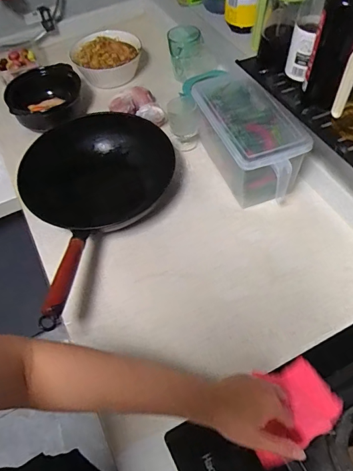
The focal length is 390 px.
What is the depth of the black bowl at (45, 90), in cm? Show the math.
Opposite edges: (3, 95), (80, 95)
Actual span ≈ 19.9 cm
Apparent span = 80 − 3 = 77 px
Distance from the camera = focal length × actual span ÷ apparent span = 390 × 19.9 ÷ 77 = 100.8 cm
